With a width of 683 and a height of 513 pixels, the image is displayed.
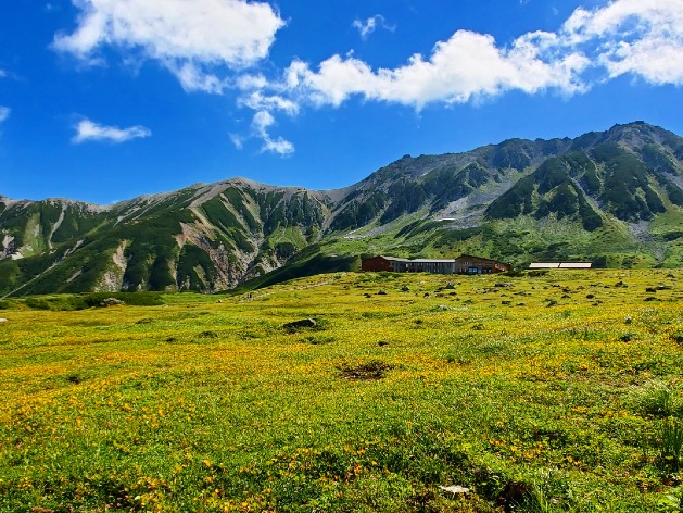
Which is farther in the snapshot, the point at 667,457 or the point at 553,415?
the point at 553,415

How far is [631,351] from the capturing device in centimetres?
2783

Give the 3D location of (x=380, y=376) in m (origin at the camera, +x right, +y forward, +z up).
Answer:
(2.57, 29.07, -8.00)

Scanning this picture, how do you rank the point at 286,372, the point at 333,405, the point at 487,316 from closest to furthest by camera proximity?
1. the point at 333,405
2. the point at 286,372
3. the point at 487,316

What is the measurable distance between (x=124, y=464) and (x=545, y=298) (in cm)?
7716

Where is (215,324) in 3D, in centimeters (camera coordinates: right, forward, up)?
(-1800, 6184, -977)

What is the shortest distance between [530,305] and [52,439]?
6289cm

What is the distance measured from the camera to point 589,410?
1941 centimetres

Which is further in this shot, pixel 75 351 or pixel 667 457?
pixel 75 351

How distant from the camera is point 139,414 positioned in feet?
73.6

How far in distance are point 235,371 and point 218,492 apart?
704 inches

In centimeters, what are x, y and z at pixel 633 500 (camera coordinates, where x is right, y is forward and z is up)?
(832, 1269, -698)

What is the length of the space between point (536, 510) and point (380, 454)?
5866mm

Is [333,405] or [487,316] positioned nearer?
[333,405]

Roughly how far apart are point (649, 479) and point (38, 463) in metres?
21.8

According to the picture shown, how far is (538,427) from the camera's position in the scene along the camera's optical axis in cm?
1798

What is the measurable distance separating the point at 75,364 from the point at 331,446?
30217 millimetres

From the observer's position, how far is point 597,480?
1393cm

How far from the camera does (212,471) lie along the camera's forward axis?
1618cm

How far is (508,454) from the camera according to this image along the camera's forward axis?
52.9 feet

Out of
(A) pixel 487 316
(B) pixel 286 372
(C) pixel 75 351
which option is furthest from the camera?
(A) pixel 487 316

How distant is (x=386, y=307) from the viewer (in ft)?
250

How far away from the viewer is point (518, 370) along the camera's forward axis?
2657 centimetres
